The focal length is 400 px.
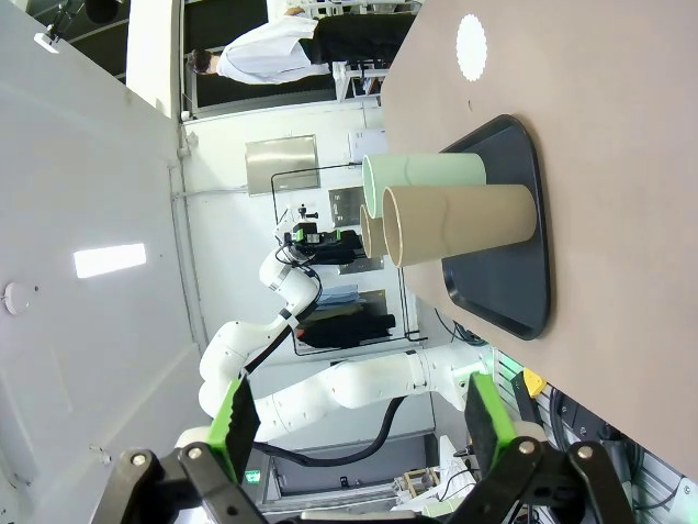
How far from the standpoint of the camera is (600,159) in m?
0.279

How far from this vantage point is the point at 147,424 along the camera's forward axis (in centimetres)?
272.7

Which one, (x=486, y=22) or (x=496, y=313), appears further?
(x=496, y=313)

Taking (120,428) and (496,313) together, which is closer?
(496,313)

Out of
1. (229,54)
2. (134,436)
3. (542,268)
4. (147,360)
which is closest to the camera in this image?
(542,268)

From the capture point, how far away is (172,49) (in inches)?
154.10

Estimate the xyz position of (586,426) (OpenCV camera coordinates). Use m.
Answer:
(0.371, 0.256, 0.507)

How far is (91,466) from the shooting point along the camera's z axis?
1872 millimetres

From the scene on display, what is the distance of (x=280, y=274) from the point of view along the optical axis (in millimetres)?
1085

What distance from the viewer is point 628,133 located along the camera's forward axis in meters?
0.240

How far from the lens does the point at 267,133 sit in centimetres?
434.4

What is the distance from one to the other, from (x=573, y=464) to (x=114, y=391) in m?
3.017

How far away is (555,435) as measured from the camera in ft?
1.979

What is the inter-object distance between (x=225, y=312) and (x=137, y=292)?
1.447 meters

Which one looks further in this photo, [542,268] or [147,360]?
[147,360]

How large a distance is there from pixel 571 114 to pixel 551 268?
16.1cm

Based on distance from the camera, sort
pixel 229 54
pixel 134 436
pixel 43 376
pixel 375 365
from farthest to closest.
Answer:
pixel 134 436 > pixel 229 54 > pixel 43 376 > pixel 375 365

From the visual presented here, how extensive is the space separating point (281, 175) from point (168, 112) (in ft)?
4.934

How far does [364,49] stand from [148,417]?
3.135 metres

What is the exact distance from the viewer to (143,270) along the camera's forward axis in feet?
10.491

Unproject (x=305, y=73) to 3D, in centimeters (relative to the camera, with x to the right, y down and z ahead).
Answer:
(-30.3, -130.6, 253.5)

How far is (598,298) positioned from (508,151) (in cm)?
20.6

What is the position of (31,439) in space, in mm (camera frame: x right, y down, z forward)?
(-1651, 900, 1429)
